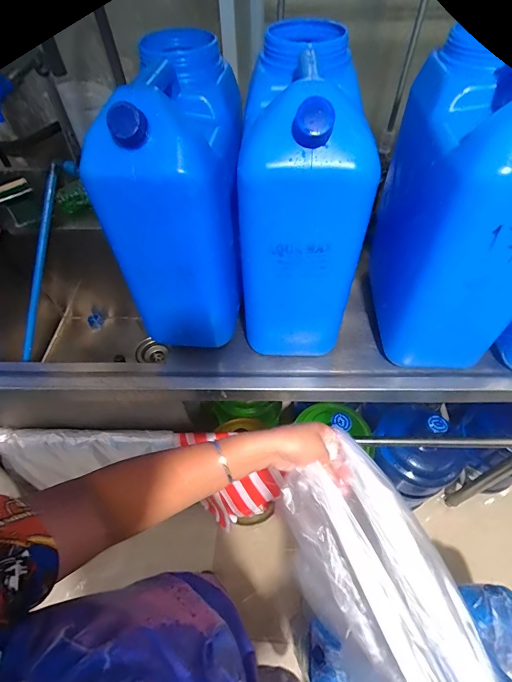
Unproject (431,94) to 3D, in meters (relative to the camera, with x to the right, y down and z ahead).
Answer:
(0.241, -0.338, 0.489)

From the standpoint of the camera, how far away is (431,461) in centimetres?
104.4

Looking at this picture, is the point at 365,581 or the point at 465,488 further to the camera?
the point at 465,488

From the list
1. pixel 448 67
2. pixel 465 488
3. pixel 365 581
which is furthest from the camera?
pixel 465 488

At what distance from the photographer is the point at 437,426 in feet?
3.27

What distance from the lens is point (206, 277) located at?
0.61m

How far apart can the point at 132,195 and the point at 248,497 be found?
0.86 metres

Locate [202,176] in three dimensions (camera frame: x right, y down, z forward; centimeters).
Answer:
(-6.6, -20.6, 44.6)

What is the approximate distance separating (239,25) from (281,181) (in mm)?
643

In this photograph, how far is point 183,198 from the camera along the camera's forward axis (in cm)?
47.1

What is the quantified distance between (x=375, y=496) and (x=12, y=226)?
1256 millimetres

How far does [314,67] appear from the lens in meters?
0.41

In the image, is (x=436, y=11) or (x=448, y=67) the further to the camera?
(x=436, y=11)

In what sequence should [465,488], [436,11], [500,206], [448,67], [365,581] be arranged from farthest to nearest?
1. [465,488]
2. [436,11]
3. [448,67]
4. [365,581]
5. [500,206]

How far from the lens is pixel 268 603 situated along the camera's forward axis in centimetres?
129.6

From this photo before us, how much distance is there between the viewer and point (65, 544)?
347 mm

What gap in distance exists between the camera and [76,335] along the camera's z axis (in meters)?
1.32

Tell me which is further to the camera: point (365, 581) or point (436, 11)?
point (436, 11)

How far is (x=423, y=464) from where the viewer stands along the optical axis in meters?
1.05

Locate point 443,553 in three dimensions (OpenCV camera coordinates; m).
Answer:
(0.674, 0.764, 1.285)

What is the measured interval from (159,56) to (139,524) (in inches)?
23.16

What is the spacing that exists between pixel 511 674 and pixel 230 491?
0.70 meters

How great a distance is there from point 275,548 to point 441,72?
1493 millimetres
